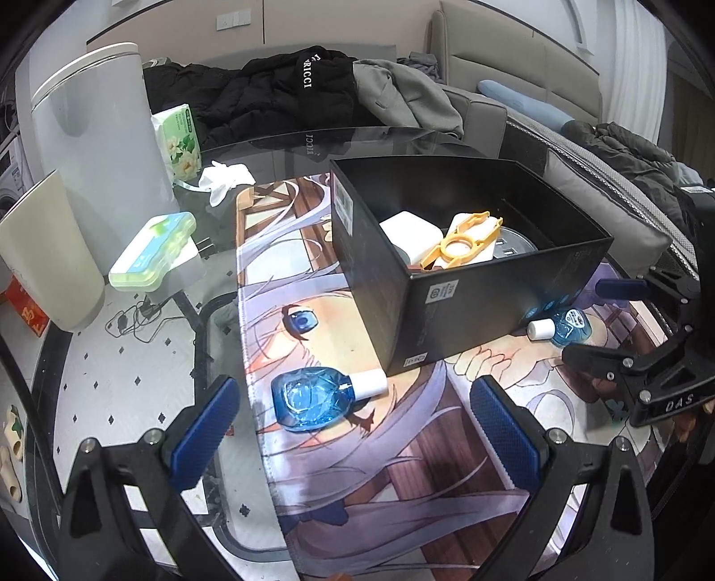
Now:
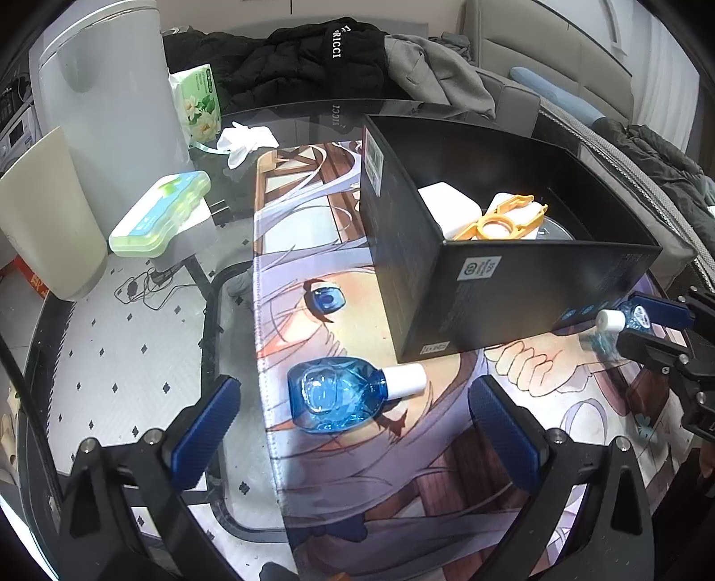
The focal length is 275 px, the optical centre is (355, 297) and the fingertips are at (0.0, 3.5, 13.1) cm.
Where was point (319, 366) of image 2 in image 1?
[297, 375]
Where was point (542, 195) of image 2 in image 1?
[498, 208]
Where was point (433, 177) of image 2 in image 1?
[396, 208]
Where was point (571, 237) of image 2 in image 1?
[528, 242]
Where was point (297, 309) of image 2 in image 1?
[277, 330]
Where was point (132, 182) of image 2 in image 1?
[123, 220]
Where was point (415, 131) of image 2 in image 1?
[376, 169]
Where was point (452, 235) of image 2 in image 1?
[418, 260]
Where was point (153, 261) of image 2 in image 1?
[146, 295]
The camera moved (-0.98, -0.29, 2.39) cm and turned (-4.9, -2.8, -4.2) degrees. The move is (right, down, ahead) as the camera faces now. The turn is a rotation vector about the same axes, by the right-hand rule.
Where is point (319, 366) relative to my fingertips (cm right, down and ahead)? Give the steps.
Same point in image 1: (297, 375)
Lens distortion: small
Corrected for the turn = (297, 375) rotated by (4.9, 2.8, 4.2) degrees = (307, 346)
Parallax in y = 346 - 366 = -20 px
Pixels from centre = 346 - 297 = 49 px
Depth = (focal length · move down - pixels from centre · move ahead) / parallax = (275 · (-0.29) - 49 · 2.39) / (-20) = (-79.75 - 117.11) / (-20) = -196.86 / (-20) = 9.8 cm
Right of the camera = (x - centre x) · depth / focal length = (319 - 355) · 9.8 / 275 = -1.3 cm
Down from the camera = (y - centre y) · depth / focal length = (366 - 297) · 9.8 / 275 = 2.5 cm
From the fingertips = (right, down, depth) - fingertips = (-1.3, 2.5, 9.8) - (0.0, 3.5, 13.1) = (-1.3, -1.0, -3.3) cm
Is that point where the fingertips would close? maybe
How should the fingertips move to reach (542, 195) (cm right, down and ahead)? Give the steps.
Same point in image 1: (498, 208)
Lens distortion: too large to triangulate
Estimated depth ≈ 19.3 cm
Right of the camera ≈ 16.8 cm
Down from the camera ≈ -9.1 cm
From the fingertips = (right, down, depth) - fingertips = (16.8, -9.1, 19.3) - (0.0, 3.5, 13.1) = (16.8, -12.6, 6.2) cm
Is that point where the fingertips would close? no
